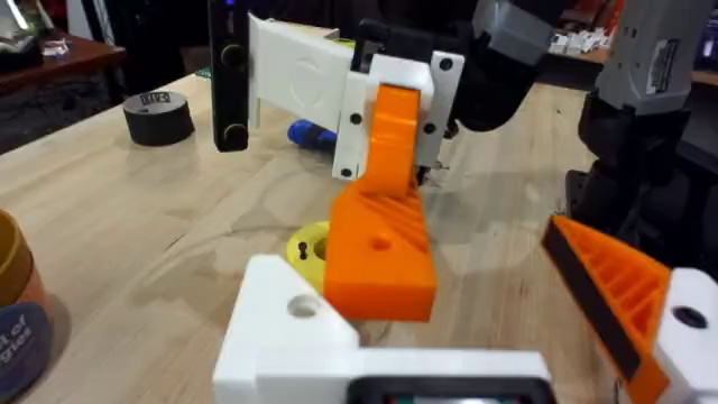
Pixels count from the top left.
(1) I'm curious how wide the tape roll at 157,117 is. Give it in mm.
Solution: About 83 mm across.
